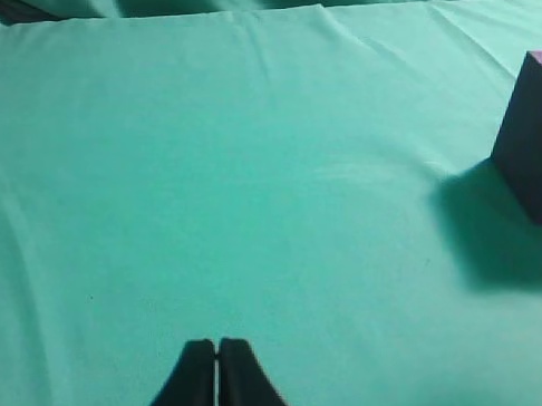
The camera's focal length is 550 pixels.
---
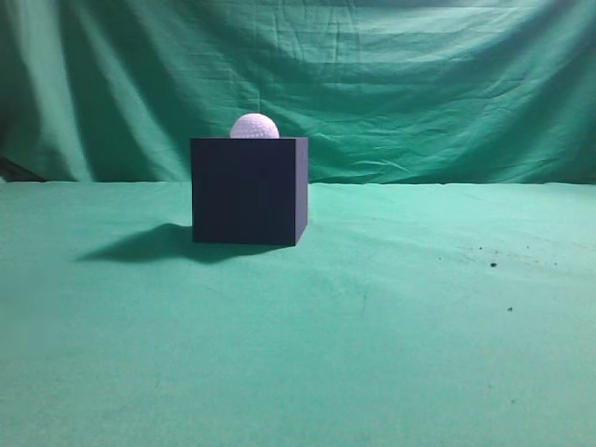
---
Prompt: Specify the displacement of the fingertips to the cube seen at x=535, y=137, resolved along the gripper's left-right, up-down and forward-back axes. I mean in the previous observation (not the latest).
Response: right by 7.5in, up by 0.4in, forward by 9.1in

